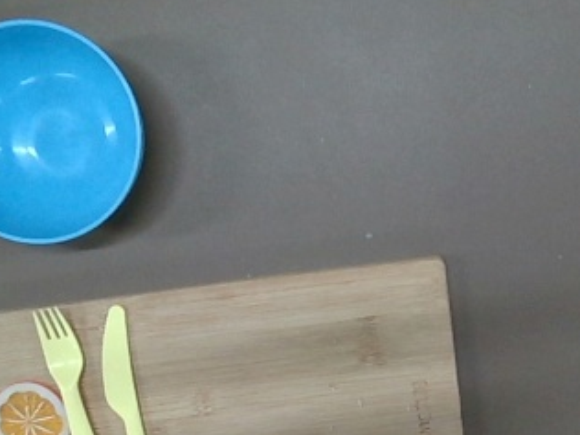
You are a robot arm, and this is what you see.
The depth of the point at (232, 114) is 50.2 cm.
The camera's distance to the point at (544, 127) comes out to 48.2 cm.
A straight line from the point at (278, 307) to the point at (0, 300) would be 20.0 cm long.
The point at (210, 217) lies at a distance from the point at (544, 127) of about 23.8 cm.
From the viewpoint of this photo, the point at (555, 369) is 48.6 cm away.
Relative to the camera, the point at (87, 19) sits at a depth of 50.8 cm.
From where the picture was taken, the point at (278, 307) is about 49.2 cm away.
